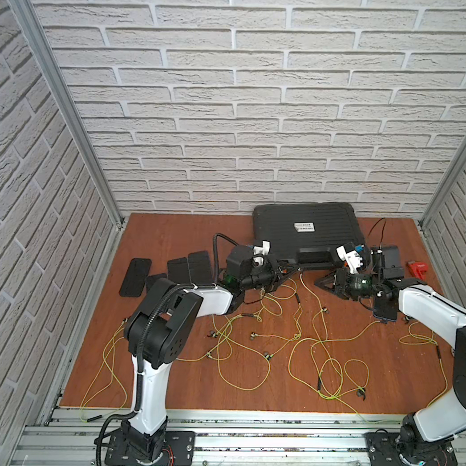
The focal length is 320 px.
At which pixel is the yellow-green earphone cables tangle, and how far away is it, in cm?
(293, 322), 96.8 cm
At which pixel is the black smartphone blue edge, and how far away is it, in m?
(387, 304), 0.710 m
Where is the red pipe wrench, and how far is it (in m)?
(418, 268), 1.090 m
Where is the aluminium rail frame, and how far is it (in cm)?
(254, 438), 78.7 cm
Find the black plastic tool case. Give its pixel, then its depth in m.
(300, 233), 1.105 m
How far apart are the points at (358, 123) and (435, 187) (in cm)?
41.2
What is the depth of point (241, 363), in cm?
88.9
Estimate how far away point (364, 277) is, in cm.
79.1
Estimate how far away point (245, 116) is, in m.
0.957
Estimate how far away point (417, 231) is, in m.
1.214
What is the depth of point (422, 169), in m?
1.102
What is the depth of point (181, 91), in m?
0.898
